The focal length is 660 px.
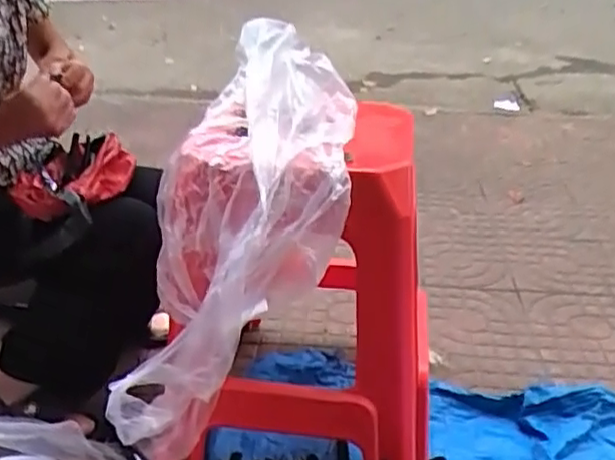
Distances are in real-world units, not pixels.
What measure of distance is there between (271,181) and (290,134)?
0.090 meters

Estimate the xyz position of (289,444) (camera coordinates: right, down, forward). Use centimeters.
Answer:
(-2.8, 33.8, 104.6)

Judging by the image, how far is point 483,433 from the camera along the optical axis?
110.9cm

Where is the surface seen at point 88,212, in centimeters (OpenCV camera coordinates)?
(-29.8, -2.3, 91.0)

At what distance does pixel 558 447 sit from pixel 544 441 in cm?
3.6

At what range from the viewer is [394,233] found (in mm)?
875

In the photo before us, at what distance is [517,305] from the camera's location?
1.501 meters

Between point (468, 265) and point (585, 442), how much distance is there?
624 millimetres

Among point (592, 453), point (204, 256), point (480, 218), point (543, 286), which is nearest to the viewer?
point (204, 256)

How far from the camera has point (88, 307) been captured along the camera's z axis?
1285 mm

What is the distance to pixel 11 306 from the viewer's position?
4.428ft

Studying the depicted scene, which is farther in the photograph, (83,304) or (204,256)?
(83,304)

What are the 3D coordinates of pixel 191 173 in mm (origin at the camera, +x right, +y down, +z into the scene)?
(-144, -70, 830)

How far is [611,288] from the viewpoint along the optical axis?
5.079ft

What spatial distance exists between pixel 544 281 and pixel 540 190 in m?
0.519

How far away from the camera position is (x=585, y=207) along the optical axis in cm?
195.2

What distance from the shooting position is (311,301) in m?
1.370

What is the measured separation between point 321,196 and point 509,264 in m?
1.028

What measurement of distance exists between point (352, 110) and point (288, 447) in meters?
0.533

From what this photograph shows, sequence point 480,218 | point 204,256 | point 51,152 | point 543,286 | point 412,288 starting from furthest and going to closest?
1. point 480,218
2. point 543,286
3. point 51,152
4. point 412,288
5. point 204,256

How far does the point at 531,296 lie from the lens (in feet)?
5.047

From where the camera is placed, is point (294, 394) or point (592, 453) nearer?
point (294, 394)
